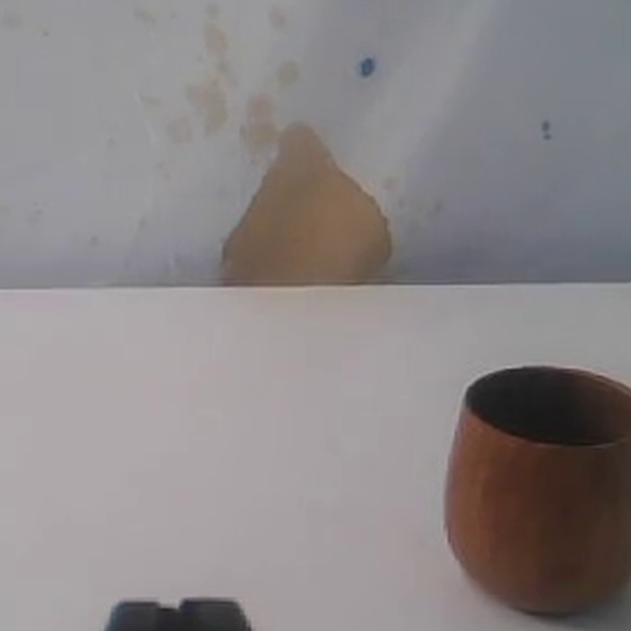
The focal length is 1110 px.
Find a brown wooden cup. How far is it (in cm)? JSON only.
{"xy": [546, 485], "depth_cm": 37.3}
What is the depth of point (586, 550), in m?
0.380
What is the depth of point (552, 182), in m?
0.736
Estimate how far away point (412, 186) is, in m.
0.745
